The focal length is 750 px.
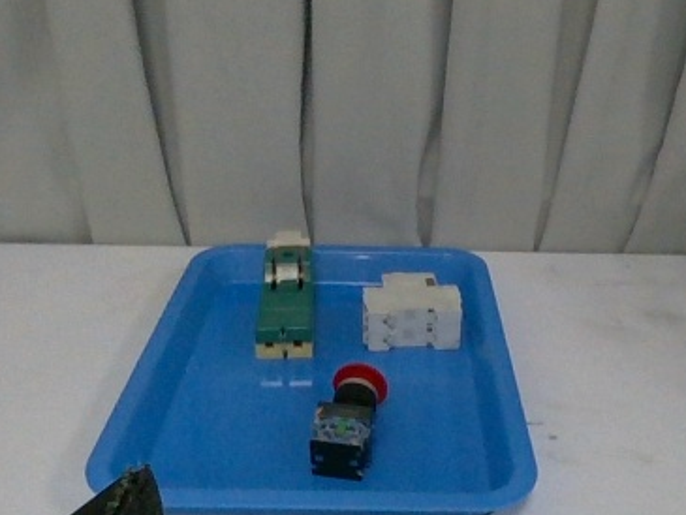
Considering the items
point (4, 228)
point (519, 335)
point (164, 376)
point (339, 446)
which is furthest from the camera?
point (4, 228)

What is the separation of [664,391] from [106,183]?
0.517 m

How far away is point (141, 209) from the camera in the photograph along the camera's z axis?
0.724 meters

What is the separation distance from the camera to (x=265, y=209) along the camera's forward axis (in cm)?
71.8

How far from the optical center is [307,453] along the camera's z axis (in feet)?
1.591

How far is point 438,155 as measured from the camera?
0.687m

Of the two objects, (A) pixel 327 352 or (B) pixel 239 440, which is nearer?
(B) pixel 239 440

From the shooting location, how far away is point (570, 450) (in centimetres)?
48.9

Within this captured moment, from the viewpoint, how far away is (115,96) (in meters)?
0.668

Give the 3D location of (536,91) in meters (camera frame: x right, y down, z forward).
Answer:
(0.164, -0.140, 0.638)

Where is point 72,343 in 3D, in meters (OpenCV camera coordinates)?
(-0.220, 0.070, 0.617)

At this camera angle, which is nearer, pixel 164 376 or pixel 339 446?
pixel 339 446

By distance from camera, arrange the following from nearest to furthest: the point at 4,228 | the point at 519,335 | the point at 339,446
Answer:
the point at 339,446 → the point at 519,335 → the point at 4,228

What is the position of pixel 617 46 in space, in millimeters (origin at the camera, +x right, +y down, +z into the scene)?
(227, -174, 622)

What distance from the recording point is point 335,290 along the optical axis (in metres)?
0.689

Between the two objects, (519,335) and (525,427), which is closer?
(525,427)

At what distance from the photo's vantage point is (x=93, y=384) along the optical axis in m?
0.563

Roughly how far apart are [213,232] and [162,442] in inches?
10.96

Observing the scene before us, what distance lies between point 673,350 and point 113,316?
1.560 ft

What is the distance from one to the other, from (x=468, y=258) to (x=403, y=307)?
111 millimetres

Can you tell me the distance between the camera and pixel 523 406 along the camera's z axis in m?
0.529

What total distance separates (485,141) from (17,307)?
43.8 cm

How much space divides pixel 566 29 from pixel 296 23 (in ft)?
0.725
